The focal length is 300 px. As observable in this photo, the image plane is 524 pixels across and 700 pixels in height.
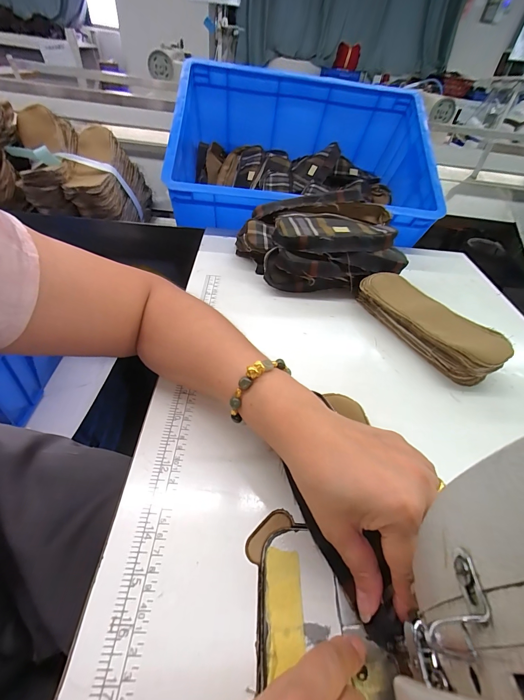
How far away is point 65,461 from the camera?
1.173 feet

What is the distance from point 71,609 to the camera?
254mm

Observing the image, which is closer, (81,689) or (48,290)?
(81,689)

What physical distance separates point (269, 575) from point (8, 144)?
2.529ft

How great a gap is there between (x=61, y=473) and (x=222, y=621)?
0.249 metres

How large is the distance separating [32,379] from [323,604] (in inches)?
27.50

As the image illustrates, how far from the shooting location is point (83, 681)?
0.169 meters

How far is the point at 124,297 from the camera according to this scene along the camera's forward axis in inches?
10.67

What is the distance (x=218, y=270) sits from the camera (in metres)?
0.478

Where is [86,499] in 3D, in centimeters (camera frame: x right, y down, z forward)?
(-17.9, 15.2, 30.4)

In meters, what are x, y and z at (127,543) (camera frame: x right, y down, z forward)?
(-0.098, 0.141, 0.217)

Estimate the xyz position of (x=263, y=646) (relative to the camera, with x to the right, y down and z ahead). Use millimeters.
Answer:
(1, 187, 188)

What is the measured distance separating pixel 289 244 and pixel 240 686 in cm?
42.9

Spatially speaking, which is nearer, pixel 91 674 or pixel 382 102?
pixel 91 674

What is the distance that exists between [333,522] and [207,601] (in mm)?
101

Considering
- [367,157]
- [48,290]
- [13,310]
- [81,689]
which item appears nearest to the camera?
[81,689]

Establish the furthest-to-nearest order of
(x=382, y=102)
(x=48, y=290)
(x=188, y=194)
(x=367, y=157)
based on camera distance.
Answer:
(x=367, y=157) → (x=382, y=102) → (x=188, y=194) → (x=48, y=290)

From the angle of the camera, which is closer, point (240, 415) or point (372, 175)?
point (240, 415)

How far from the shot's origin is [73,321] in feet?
0.795

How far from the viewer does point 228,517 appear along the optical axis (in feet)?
0.782

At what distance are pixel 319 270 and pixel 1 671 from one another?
0.535 meters

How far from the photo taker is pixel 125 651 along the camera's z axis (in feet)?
0.588

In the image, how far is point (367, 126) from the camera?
703 millimetres
